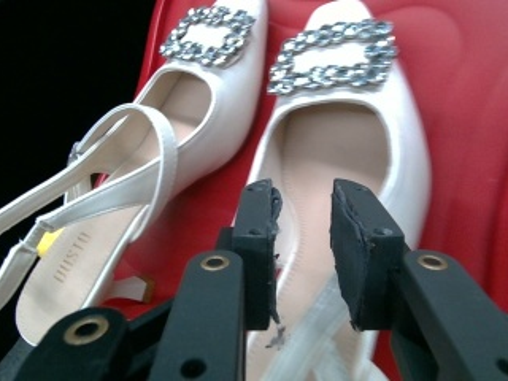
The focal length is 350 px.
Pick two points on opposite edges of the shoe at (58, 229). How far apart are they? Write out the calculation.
Real size ≈ 6.6 cm
Edges: (26, 192), (108, 287)
Apparent size = √((108 - 26)² + (287 - 192)²) = 125 px
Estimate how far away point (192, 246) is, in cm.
23.0
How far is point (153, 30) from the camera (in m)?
0.27
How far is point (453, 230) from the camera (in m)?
0.15
